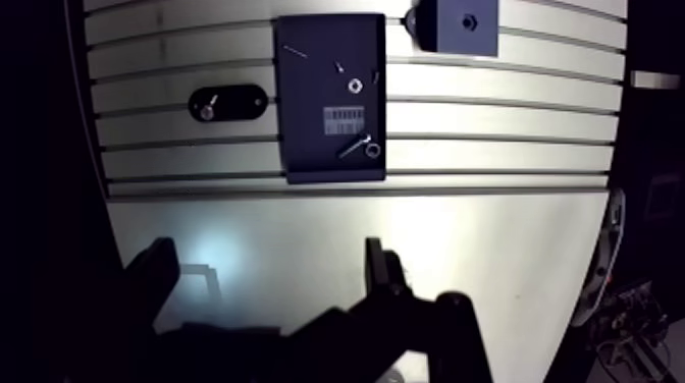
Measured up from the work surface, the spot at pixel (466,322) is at 0.409 m.
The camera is 0.494 m above the work surface.
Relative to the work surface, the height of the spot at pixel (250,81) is 0.000 m.
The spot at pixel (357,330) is 0.415 m above the work surface.
